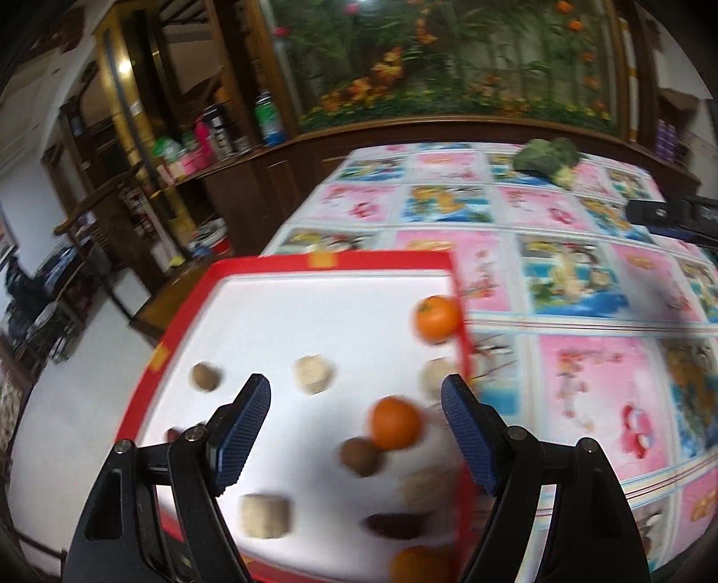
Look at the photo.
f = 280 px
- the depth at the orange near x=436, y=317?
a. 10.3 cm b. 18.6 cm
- b
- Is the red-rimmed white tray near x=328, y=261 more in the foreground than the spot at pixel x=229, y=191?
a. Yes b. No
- a
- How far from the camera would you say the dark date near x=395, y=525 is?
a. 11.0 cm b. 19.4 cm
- a
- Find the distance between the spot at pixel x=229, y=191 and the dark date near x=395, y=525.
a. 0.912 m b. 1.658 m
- b
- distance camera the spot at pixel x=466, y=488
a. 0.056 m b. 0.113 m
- b
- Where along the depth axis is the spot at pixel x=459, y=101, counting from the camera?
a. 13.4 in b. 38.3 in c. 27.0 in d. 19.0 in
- b
